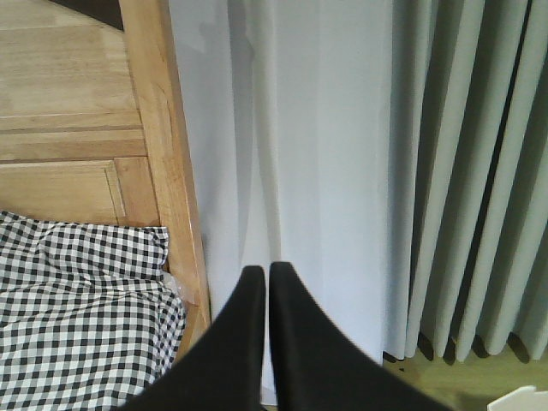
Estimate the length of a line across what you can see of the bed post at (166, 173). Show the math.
True span ≈ 7.4 cm
Endpoints: (152, 176), (191, 170)
Span in pixels = √((191 − 152)² + (176 − 170)²) = 39 px
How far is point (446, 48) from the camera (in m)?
0.873
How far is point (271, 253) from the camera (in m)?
0.928
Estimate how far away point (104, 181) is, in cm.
80.4
